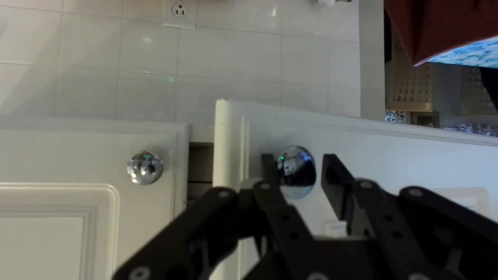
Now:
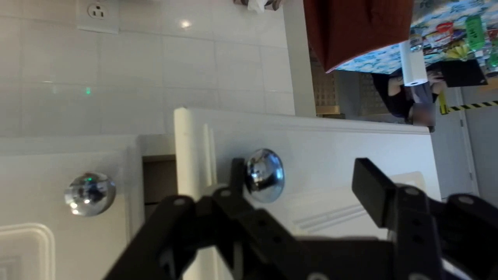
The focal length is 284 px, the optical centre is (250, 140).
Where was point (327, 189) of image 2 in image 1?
out of view
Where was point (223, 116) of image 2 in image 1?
moved
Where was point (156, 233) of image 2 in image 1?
on the gripper
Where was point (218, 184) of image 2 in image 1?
moved
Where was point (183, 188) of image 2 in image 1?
moved
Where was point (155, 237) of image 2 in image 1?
on the gripper
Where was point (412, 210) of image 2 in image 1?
on the gripper
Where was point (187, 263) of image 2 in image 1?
on the gripper
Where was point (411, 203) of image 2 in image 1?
on the gripper
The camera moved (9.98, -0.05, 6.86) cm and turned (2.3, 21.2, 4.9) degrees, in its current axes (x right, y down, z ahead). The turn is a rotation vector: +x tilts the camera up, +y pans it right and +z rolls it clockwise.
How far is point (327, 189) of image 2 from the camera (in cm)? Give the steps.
Same point in image 1: out of view, so can't triangulate
Depth by eye ≈ 21.2 cm
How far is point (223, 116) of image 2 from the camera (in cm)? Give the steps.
Same point in image 1: it moved, so can't triangulate
Depth by eye ≈ 16.8 cm
